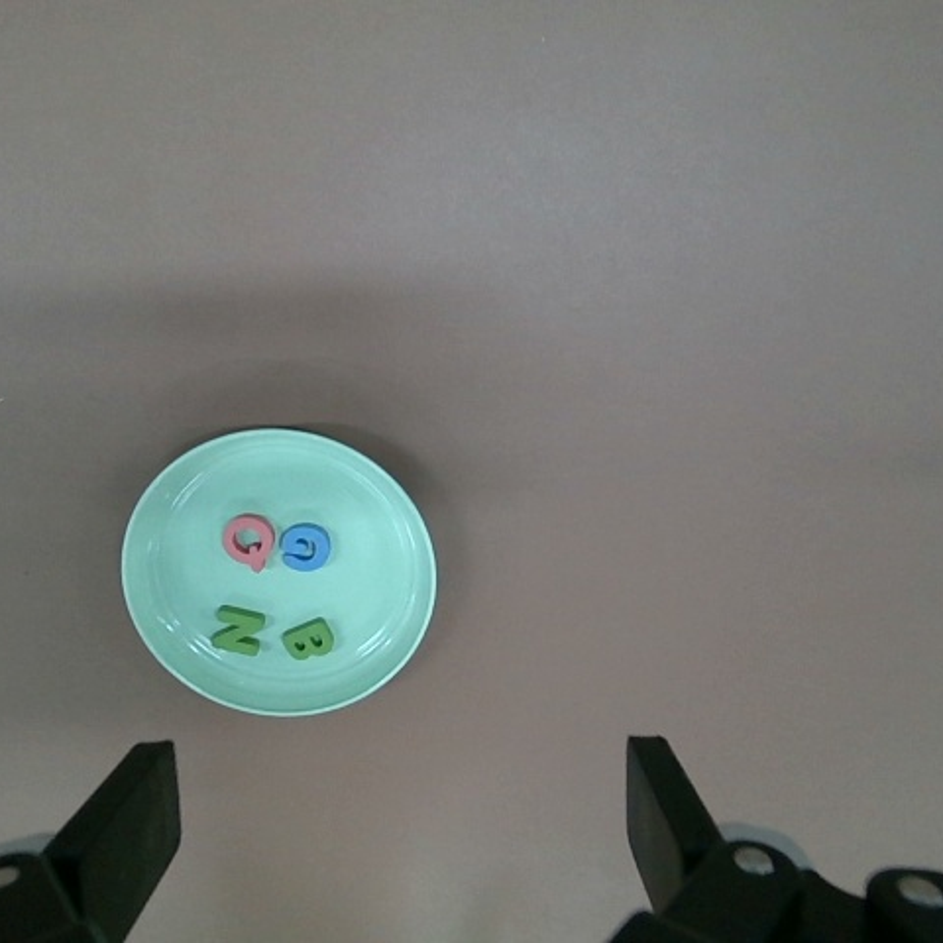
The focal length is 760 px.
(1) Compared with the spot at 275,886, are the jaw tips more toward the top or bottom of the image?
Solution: Top.
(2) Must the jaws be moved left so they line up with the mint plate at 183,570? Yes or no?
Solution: Yes.
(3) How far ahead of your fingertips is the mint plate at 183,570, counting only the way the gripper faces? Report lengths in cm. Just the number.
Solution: 33.5
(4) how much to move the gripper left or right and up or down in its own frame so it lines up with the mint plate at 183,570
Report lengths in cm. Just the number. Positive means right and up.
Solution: [-16.3, -4.2]
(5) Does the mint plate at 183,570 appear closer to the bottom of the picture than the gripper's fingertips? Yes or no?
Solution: No.
